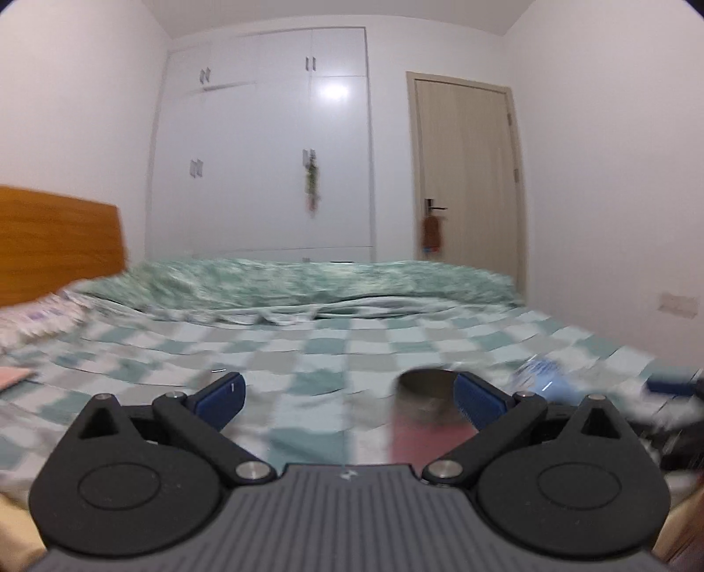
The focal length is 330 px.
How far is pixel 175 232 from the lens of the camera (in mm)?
2201

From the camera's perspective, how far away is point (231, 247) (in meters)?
2.231

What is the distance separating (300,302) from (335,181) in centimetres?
139.8

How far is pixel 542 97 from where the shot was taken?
5.963 ft

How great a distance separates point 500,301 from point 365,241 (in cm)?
128.9

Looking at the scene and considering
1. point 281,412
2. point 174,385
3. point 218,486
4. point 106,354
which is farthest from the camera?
point 106,354

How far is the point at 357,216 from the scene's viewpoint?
2.245m

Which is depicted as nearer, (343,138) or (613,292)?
(613,292)

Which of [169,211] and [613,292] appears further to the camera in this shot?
[169,211]

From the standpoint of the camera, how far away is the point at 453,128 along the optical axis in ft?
7.225

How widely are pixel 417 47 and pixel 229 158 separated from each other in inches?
69.50

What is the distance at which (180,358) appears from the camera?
64.8cm

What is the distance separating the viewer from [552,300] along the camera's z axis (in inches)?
81.02

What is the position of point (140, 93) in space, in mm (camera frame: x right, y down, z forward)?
(-1595, -1529, 1775)

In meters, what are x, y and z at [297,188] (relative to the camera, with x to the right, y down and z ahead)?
(-0.370, -0.733, 2.204)

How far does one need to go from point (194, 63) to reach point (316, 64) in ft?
3.482

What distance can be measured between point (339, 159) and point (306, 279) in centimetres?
137.7

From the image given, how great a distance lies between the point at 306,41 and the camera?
2060mm

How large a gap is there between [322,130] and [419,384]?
7.514 feet

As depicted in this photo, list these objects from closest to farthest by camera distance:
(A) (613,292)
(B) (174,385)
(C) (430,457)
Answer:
(C) (430,457) < (B) (174,385) < (A) (613,292)

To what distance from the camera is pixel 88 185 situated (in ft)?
4.679

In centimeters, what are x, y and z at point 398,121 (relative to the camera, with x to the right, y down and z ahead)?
(35.6, -127.1, 218.0)
